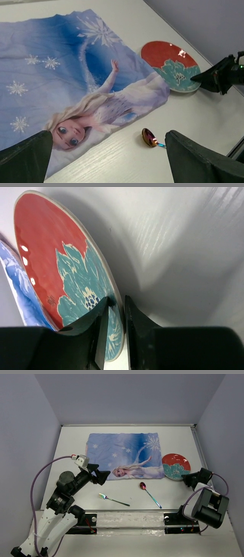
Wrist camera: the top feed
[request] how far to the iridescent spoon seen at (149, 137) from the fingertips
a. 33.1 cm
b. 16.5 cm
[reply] a.
